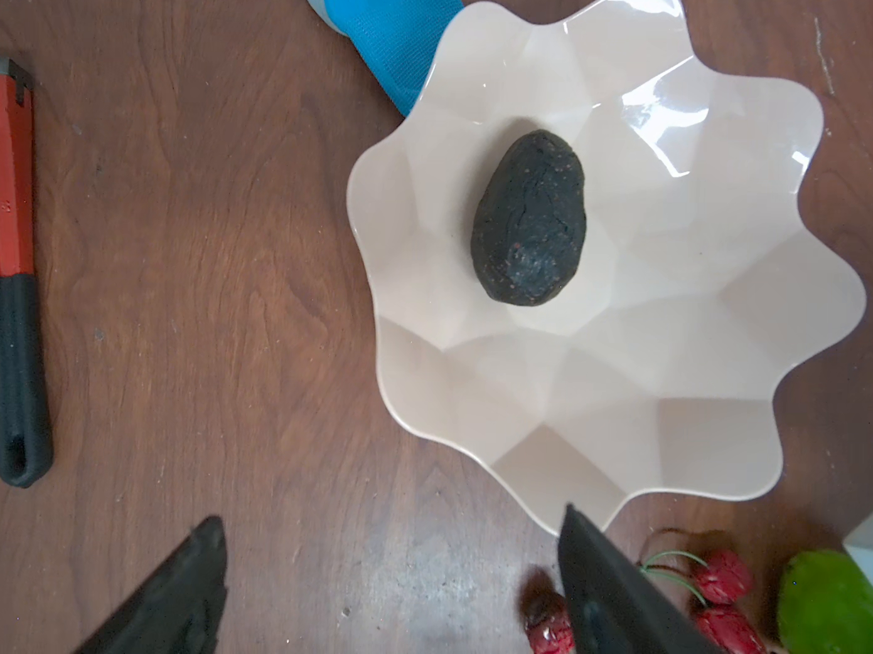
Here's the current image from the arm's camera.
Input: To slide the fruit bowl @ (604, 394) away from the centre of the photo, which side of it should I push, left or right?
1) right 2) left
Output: 2)
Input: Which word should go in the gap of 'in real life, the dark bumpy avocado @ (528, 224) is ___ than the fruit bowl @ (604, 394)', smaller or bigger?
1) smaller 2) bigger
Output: 1)
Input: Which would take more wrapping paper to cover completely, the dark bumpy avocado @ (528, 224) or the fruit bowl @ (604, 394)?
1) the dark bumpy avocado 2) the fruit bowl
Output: 2)
